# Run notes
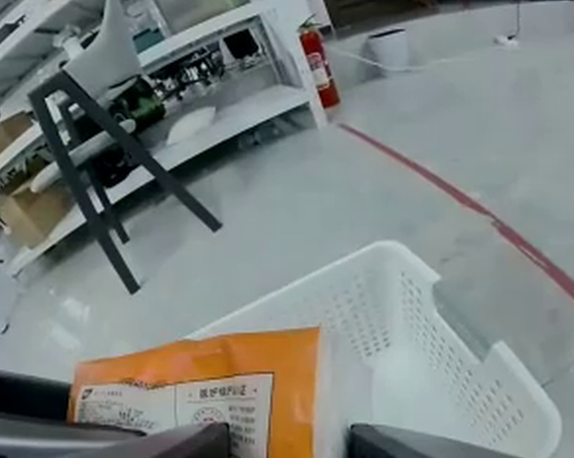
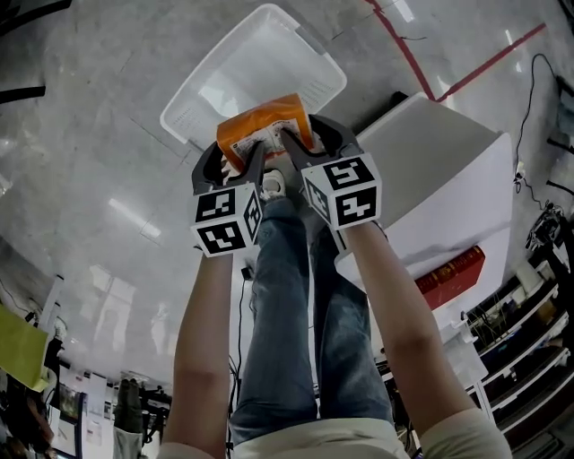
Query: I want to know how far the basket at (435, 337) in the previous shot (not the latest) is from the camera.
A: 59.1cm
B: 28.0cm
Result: B
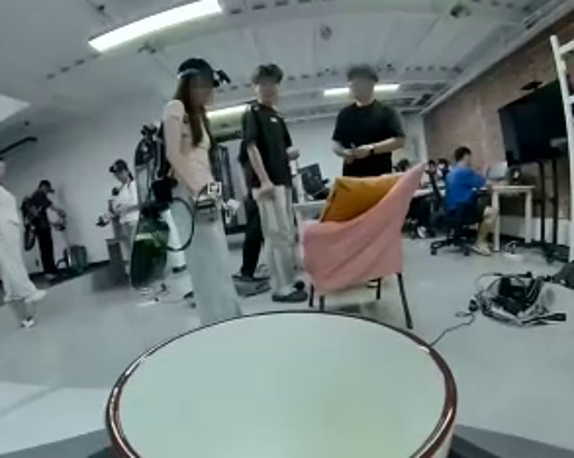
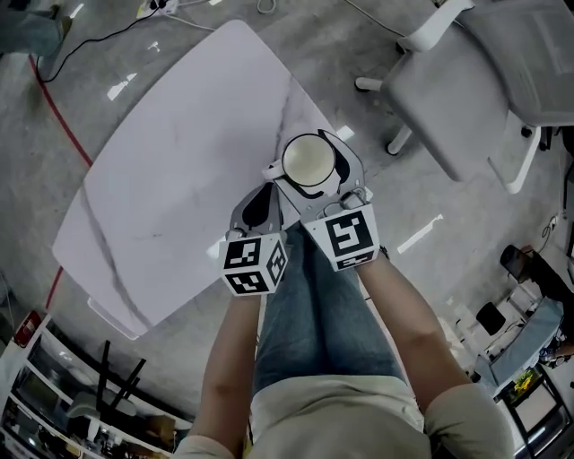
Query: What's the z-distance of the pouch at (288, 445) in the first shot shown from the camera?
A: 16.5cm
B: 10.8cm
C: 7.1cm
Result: C
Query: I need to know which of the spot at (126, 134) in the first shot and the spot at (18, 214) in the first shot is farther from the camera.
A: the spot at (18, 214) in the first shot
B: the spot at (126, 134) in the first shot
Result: A
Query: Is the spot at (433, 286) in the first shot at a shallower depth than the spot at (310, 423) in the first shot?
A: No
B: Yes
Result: A
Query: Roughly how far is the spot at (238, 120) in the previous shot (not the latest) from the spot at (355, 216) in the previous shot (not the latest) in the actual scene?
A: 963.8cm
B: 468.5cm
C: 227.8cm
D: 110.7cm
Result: B
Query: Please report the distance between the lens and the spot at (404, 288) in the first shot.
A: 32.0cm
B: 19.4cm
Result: A
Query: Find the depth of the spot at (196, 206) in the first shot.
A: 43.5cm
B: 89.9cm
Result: B
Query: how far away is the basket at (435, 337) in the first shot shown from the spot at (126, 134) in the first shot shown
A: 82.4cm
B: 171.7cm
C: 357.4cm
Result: A
